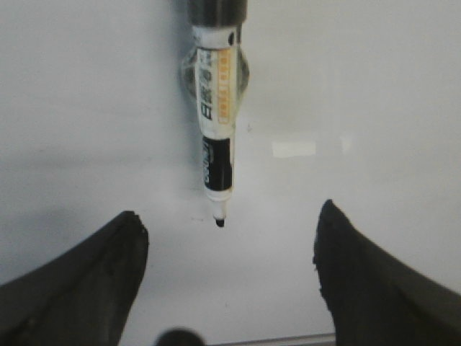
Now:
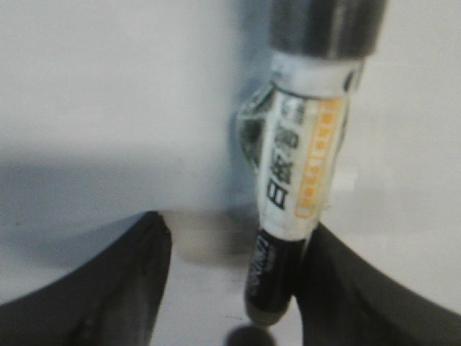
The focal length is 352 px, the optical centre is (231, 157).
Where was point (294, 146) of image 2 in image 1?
[209, 79]
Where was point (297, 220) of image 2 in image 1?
[221, 126]
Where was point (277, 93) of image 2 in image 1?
[197, 49]
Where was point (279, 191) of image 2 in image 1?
[207, 108]
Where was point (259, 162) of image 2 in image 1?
[196, 95]
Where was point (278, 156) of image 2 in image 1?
[202, 86]
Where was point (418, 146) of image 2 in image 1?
[302, 86]
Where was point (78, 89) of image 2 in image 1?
[81, 54]
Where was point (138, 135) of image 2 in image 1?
[121, 84]
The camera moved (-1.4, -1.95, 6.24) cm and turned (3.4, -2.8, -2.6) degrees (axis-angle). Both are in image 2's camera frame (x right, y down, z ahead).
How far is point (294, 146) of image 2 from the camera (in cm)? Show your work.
In image 1: (209, 79)
Lens distortion: small
With the camera's turn undone = (209, 79) rotated by (-3.4, 2.8, 2.6) degrees = (229, 100)
Shift in x = 229 - 294 = -65 px
Pixels from centre = 229 - 231 = -2 px
Depth = (focal length * move right - pixels from centre * move ahead) / shift = (352 * (-1.4) - (-2) * 6.24) / (-65) = (-492.8 - (-12.48)) / (-65) = -480.32 / (-65) = 7.4 cm
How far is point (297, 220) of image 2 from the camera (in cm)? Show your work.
In image 1: (221, 126)
Lens distortion: small
With the camera's turn undone = (221, 126) rotated by (-3.4, 2.8, 2.6) degrees = (239, 147)
Shift in y = 147 - 220 = -73 px
Pixels from centre = 147 - 157 = -10 px
Depth = (focal length * move down - pixels from centre * move ahead) / shift = (352 * (-1.95) - (-10) * 6.24) / (-73) = (-686.4 - (-62.4)) / (-73) = -624 / (-73) = 8.5 cm
